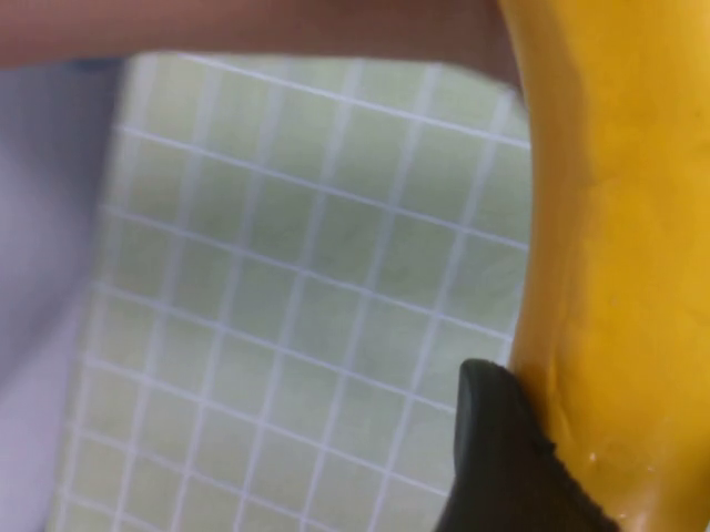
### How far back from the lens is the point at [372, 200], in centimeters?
35.9 centimeters

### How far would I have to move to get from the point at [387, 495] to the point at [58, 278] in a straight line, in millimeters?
243 millimeters

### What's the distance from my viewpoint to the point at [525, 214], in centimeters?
33.7 centimeters

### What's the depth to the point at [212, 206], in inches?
15.2 inches

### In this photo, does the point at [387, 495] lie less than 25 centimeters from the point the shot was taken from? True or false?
False

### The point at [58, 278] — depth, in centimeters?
42.6 centimeters

